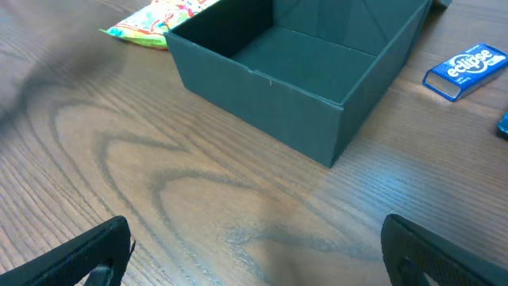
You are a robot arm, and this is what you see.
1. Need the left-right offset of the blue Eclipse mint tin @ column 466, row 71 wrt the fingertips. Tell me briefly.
It's 218 mm right.
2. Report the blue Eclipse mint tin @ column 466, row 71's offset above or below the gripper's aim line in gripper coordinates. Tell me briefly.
It's 28 mm up.
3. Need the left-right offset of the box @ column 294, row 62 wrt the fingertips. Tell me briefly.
It's 53 mm right.
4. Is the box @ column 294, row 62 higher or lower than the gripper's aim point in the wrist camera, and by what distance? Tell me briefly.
About 27 mm up.
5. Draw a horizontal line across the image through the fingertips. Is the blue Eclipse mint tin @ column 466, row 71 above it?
Yes.
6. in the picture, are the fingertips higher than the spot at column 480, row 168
No.
